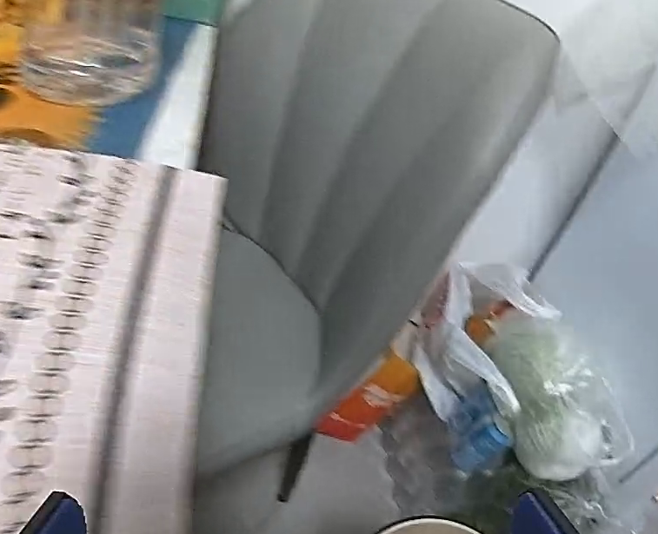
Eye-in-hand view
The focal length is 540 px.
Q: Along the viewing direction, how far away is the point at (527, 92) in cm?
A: 47.5 cm.
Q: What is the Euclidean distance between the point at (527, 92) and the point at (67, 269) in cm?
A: 43.0 cm.
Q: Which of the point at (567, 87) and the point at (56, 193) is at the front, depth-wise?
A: The point at (56, 193).
